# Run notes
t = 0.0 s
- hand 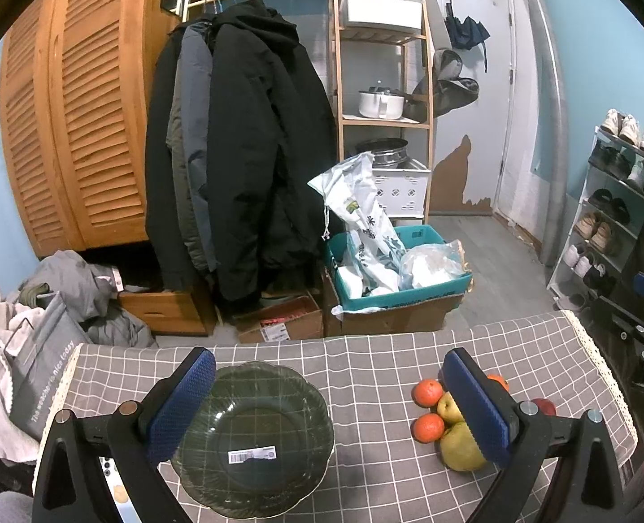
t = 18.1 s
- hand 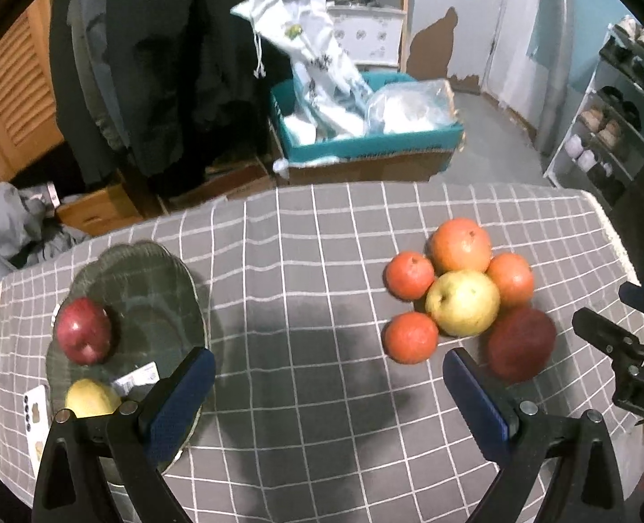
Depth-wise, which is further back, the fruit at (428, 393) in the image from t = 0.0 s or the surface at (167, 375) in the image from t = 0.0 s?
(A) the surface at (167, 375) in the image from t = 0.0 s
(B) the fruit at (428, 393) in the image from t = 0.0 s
(A) the surface at (167, 375) in the image from t = 0.0 s
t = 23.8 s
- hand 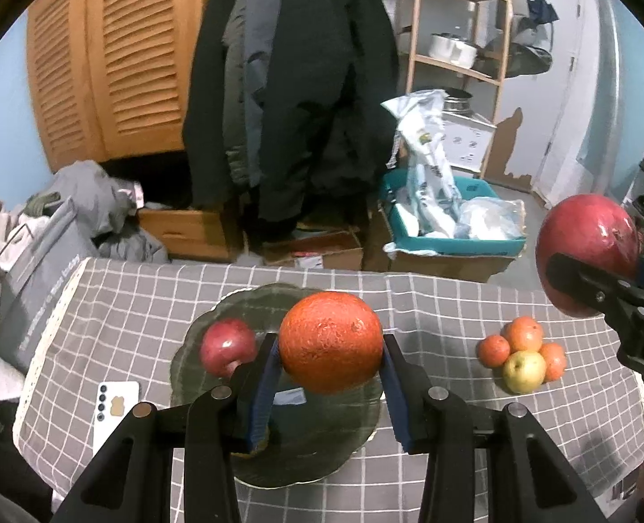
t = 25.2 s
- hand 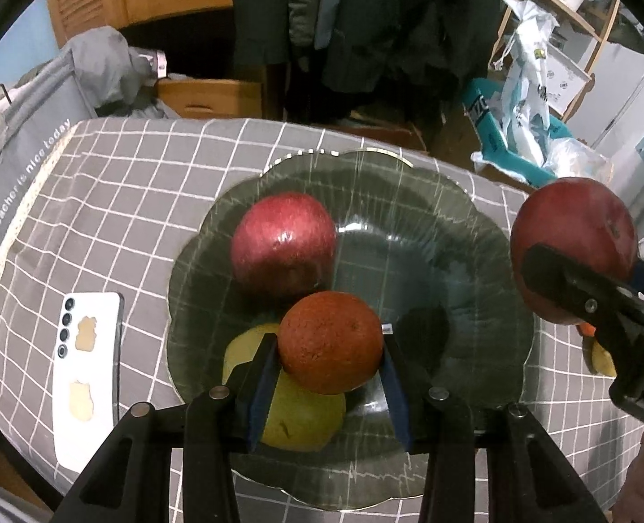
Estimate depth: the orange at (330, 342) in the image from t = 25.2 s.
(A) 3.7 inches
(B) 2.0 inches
(A) 3.7 inches
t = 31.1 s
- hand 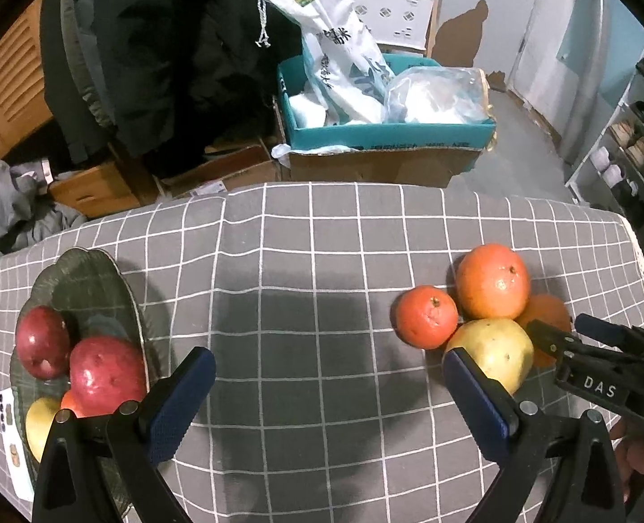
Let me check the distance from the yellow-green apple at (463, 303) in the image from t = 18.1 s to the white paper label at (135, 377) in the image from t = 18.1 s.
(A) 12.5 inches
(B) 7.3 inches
(A) 12.5 inches
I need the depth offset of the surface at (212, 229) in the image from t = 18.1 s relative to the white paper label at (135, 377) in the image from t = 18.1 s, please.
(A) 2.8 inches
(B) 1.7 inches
(A) 2.8 inches
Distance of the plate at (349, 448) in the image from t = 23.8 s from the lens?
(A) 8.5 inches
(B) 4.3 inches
(A) 8.5 inches
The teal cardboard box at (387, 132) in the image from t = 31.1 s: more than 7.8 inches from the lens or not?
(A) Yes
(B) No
(A) Yes
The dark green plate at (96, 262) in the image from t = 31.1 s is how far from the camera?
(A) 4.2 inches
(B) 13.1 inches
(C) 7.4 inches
(C) 7.4 inches
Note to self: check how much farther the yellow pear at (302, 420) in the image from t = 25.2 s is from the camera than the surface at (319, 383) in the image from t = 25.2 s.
0.8 inches
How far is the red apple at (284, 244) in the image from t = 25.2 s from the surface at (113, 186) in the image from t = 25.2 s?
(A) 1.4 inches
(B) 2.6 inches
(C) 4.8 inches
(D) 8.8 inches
(D) 8.8 inches
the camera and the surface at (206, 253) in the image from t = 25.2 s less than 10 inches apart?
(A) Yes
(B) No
(A) Yes
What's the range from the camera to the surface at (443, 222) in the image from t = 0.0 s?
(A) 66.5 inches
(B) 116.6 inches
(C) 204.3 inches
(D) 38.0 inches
(A) 66.5 inches
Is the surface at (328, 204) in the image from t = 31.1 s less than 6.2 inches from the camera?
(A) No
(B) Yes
(A) No
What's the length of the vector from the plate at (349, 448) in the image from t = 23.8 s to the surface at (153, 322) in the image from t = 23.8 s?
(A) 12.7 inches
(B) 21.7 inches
(A) 12.7 inches
